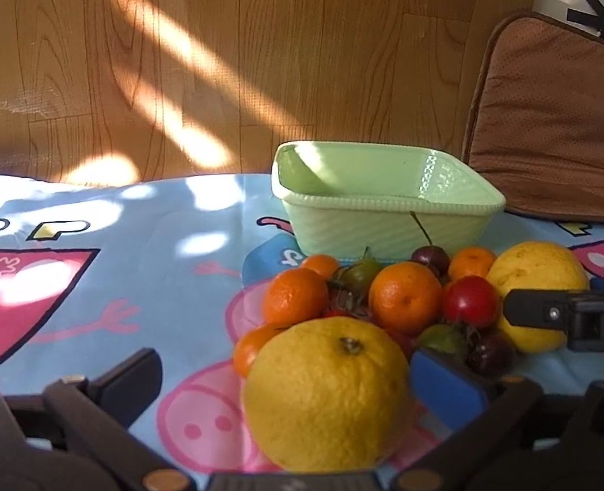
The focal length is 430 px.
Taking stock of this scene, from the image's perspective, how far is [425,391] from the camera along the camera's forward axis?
132 millimetres

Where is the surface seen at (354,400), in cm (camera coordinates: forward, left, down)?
(13.6, -1.8, 5.1)

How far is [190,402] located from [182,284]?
0.104 m

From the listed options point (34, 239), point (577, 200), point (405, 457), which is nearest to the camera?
point (405, 457)

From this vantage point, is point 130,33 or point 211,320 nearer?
point 211,320

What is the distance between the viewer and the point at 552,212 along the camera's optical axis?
0.406 metres

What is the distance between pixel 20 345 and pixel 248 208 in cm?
23.5

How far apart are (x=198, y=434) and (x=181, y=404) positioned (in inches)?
0.79

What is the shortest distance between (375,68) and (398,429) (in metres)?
0.425

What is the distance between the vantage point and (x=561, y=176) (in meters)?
0.527

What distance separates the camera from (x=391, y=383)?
143 millimetres

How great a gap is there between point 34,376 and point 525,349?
27.3cm

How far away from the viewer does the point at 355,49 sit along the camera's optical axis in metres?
0.448

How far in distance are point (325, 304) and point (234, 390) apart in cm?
6.6

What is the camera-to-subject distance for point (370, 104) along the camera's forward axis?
491 mm

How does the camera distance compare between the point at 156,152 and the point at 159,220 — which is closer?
the point at 159,220

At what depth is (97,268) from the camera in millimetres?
289

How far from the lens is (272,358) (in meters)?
0.154

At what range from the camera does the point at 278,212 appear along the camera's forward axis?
0.380 m

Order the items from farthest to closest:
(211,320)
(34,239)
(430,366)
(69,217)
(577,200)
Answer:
1. (577,200)
2. (69,217)
3. (34,239)
4. (211,320)
5. (430,366)

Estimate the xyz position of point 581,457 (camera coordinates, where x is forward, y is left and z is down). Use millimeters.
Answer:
(53, -47, 35)

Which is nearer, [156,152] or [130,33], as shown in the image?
[130,33]

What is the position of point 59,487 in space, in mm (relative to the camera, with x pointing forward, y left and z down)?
(48, 36, 36)
